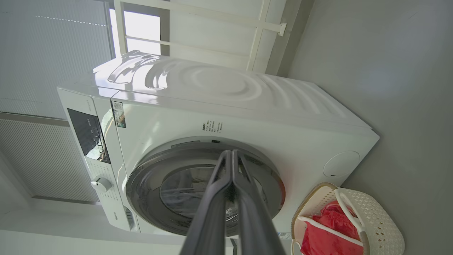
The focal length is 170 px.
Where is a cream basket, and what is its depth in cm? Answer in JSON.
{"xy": [381, 236], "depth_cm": 34.5}
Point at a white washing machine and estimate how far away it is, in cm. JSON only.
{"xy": [162, 111], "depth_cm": 39.8}
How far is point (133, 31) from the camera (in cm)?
117.3
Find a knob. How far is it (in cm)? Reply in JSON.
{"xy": [101, 184], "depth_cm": 52.6}
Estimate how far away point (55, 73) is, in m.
1.333
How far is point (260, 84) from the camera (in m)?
0.628
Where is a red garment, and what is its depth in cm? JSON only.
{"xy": [321, 243], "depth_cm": 47.6}
